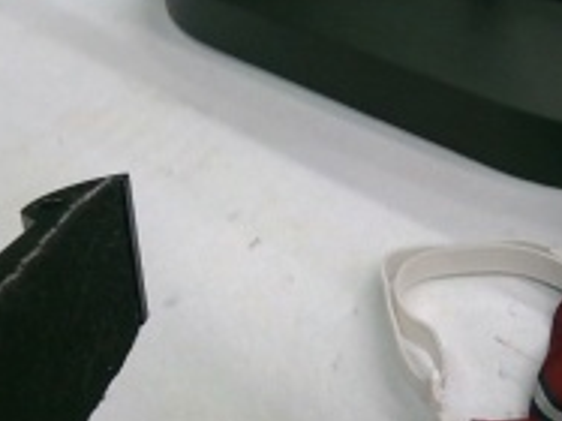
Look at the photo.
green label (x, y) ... not in frame
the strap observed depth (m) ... 0.18
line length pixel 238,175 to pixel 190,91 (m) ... 0.06
